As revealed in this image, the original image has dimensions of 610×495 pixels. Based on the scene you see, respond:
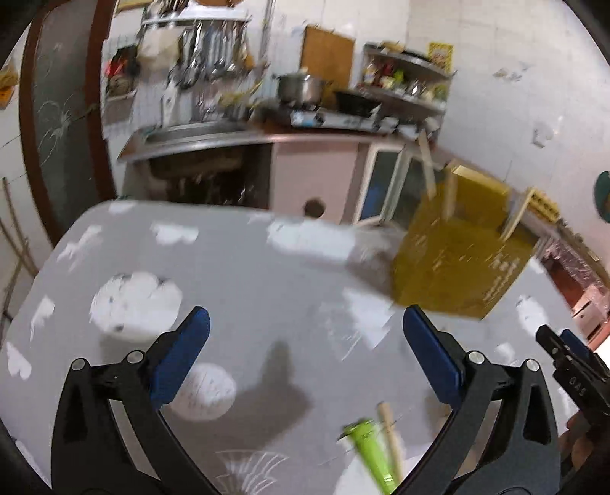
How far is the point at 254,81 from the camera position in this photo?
1.128 m

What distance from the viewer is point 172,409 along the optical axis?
0.133 metres

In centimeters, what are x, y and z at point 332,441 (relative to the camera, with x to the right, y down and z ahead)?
(2.2, 15.8, 13.7)

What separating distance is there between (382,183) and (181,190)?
4.098ft

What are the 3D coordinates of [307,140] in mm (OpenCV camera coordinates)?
(9, -468, 1006)

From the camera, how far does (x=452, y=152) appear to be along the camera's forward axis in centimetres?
152.6

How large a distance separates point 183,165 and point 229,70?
25.14 inches

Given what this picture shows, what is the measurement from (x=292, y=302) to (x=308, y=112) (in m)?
0.981

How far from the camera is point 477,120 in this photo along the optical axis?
1241 millimetres

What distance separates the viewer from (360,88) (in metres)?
1.521

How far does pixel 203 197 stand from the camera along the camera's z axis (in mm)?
1133

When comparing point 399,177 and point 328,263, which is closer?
point 328,263

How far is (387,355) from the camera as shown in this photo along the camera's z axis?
0.680ft

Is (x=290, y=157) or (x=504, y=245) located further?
(x=290, y=157)

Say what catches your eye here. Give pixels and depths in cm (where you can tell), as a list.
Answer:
- table (244, 266): 27.6 cm
- green-handled utensil (368, 453)
- wooden stick (390, 437)

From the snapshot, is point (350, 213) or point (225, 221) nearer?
point (225, 221)

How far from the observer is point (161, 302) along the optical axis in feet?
0.700

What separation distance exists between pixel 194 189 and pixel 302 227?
106.3cm
